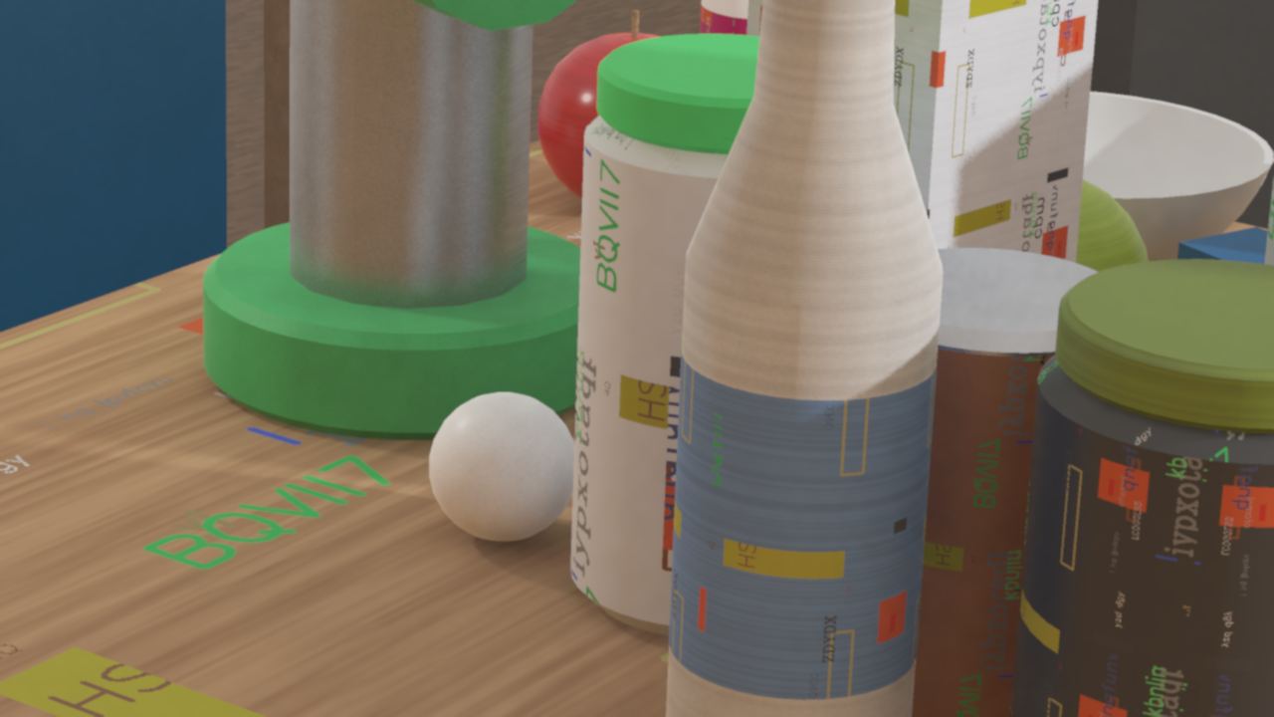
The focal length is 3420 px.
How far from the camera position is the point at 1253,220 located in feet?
13.208

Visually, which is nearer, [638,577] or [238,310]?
[638,577]

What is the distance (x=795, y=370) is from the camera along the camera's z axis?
0.773 m

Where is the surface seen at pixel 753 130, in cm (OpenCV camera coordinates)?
(2.7, -5.2, 77.6)

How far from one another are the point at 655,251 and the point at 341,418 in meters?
0.197

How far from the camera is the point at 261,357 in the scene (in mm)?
1060

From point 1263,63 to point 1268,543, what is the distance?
10.733ft

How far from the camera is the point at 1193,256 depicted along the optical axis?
3.769 feet

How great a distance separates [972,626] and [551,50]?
4.004 m

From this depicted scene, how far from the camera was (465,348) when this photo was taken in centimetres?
104.6

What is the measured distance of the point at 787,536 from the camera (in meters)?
0.787

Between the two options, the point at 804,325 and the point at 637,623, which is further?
the point at 637,623

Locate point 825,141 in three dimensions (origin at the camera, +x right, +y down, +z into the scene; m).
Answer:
(0.042, -0.049, 0.767)

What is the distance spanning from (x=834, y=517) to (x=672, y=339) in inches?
4.73

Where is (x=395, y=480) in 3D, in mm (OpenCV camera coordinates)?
(-72, 37, 1026)

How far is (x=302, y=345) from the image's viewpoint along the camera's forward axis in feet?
3.443

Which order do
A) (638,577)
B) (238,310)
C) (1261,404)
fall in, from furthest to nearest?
(238,310)
(638,577)
(1261,404)

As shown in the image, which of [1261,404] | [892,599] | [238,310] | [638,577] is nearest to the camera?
[1261,404]

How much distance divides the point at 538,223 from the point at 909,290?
503mm

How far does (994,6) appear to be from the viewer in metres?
0.948

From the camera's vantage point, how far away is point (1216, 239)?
1158 millimetres

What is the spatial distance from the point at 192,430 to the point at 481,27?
0.156 metres

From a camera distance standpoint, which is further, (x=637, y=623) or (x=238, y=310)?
(x=238, y=310)
